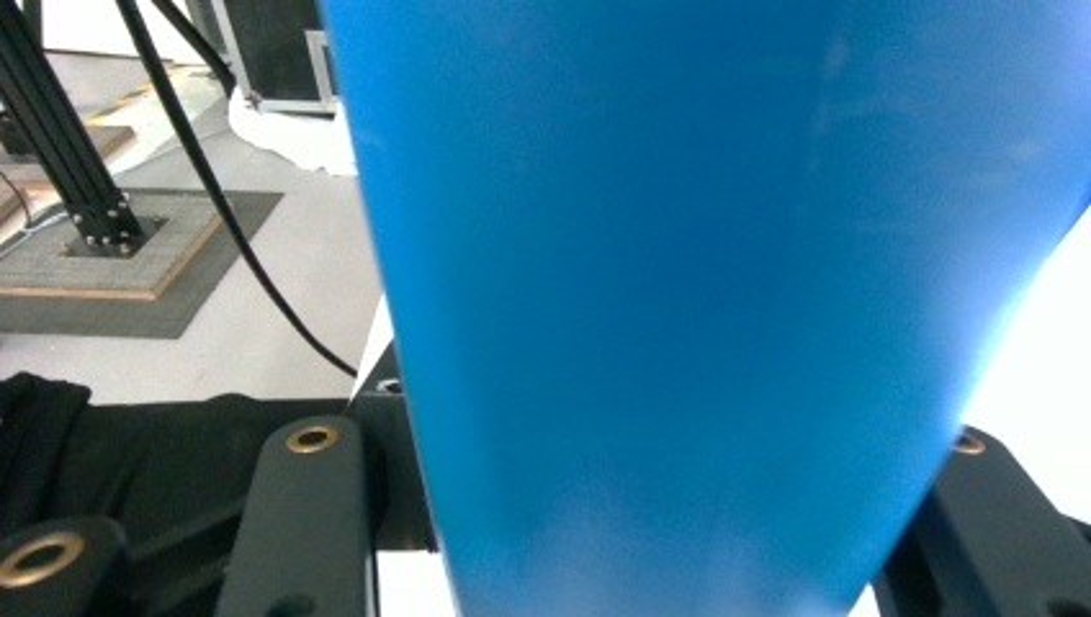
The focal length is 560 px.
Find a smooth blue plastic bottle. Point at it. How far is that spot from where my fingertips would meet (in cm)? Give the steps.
Where the fingertips would meet: at (588, 340), depth: about 11.2 cm
Smooth blue plastic bottle: at (724, 204), depth: about 3.8 cm
Forward = object depth - fingertip depth = 3.8 - 11.2 = -7.4 cm
Right of the fingertips: about 0.3 cm
Down from the fingertips: about -1.4 cm
Distance = sqrt(forward^2 + right^2 + down^2) = sqrt((-7.4)^2 + 0.3^2 + (-1.4)^2) = 7.5 cm
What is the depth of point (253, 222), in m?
1.576
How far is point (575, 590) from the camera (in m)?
0.065
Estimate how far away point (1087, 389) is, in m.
0.250
